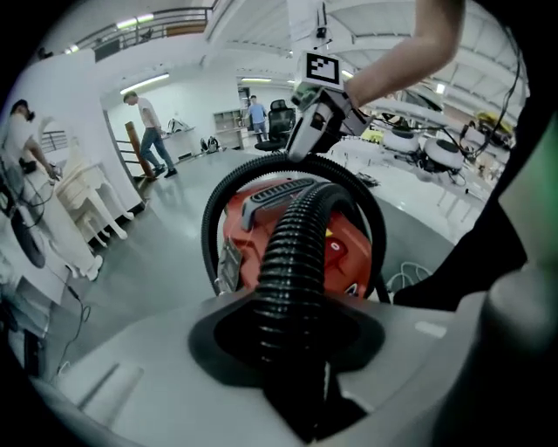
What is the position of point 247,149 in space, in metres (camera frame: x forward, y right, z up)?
(3.781, -1.140, 2.323)

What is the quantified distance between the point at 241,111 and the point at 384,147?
4.581 m

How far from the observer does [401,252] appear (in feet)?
1.952

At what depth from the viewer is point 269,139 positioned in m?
2.338

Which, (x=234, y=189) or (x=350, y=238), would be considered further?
(x=234, y=189)

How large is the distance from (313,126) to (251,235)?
0.189 metres

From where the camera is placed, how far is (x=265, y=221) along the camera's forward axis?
7.59 inches

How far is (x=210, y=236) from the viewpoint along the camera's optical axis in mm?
244

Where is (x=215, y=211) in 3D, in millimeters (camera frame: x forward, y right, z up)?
(231, -126, 21)

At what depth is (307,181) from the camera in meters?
0.207

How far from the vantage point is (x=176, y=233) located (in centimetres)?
82.5

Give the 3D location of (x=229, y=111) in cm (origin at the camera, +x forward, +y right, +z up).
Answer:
(320.5, -166.3, 348.0)

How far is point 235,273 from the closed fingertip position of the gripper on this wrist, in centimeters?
11.5

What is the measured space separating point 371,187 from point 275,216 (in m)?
1.580

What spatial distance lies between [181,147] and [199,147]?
19.04 inches

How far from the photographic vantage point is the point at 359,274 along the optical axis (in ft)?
0.525

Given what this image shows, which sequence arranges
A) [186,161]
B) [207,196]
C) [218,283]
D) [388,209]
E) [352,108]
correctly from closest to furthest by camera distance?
[352,108]
[218,283]
[388,209]
[207,196]
[186,161]

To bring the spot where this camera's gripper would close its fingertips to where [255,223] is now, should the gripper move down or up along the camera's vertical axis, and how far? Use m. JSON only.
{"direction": "up", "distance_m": 0.052}

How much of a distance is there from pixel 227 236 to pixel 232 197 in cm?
6.8

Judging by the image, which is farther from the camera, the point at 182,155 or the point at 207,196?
the point at 182,155

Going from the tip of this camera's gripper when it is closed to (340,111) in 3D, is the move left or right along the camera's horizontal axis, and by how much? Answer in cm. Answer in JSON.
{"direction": "right", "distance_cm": 8.1}

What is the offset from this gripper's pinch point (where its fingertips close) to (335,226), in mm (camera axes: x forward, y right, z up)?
(80, 70, 48)

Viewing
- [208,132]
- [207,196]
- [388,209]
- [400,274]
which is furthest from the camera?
[208,132]

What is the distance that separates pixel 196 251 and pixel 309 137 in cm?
82.5

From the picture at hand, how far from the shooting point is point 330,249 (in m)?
0.163

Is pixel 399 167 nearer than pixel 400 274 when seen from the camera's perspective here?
No

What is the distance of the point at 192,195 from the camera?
1229mm
